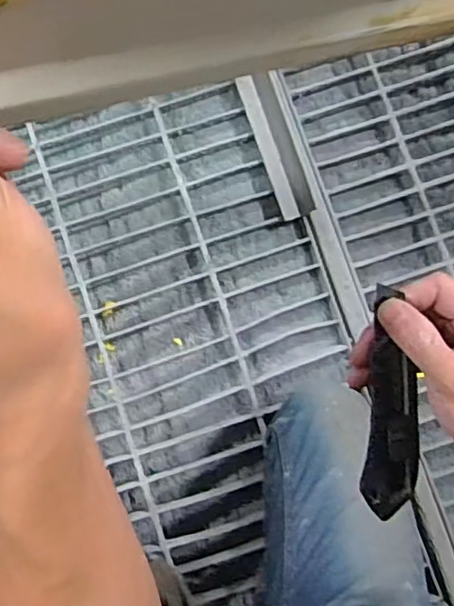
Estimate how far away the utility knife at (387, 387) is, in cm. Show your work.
Edges: (403, 294), (385, 521)
Actual size parallel to the image plane ≈ 14.7 cm
Size in pixels = √((403 - 385)² + (521 - 294)²) = 228 px
Focal length ≈ 620 px
Distance from the camera = focal length × actual size / size in pixels = 620 × 14.7 / 228 = 40.0 cm
